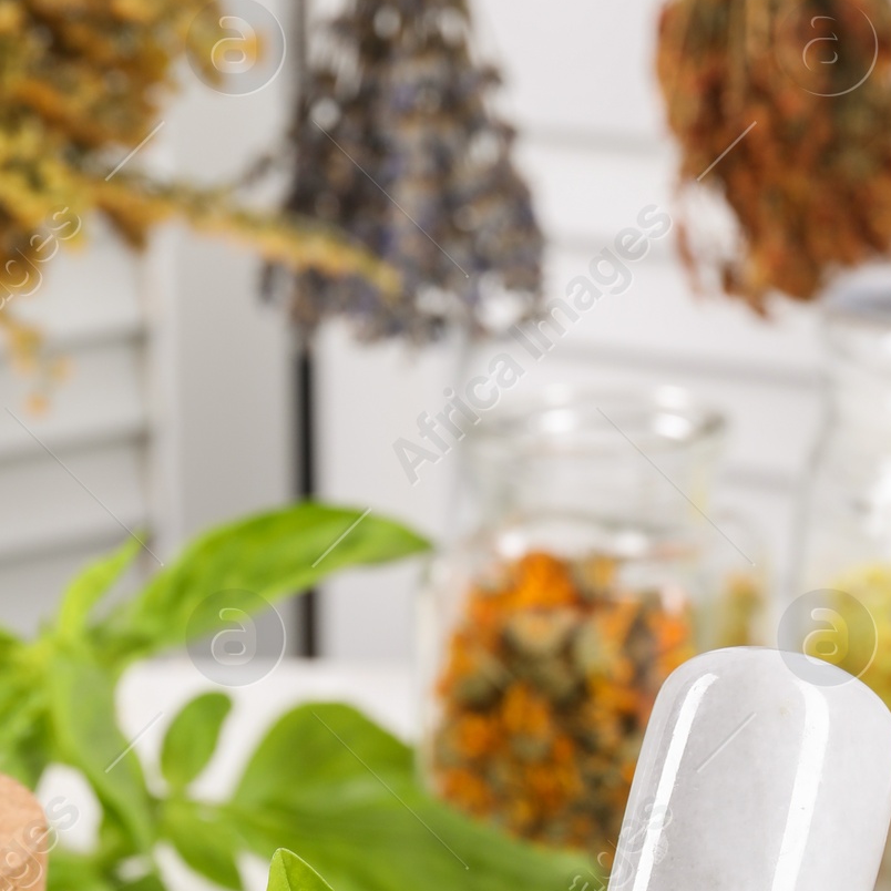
Question: How much distance separates the camera from the basil sprig at (77, 725)? Give it in mm.
Answer: 699 mm

Question: is the camera less than 1000 mm away from the glass jar with orange petals at (576, 608)
Yes or no?
Answer: Yes

Question: Distance from the glass jar with orange petals at (576, 608) to the basil sprig at (77, 725)? Give it in mm.
Answer: 112 mm

Question: At what distance from the camera does the spot at pixel (400, 225) appear? Give it in mm.
Answer: 938 mm

Question: What's the depth to the spot at pixel (879, 397)? Give it in mm.
Answer: 786 mm

Question: What depth does the camera see the spot at pixel (852, 355) at? Give it in mm.
Answer: 788 mm

Question: Estimate how far from the lens the spot at pixel (507, 567) is. Give it in mm.
Answer: 776 mm

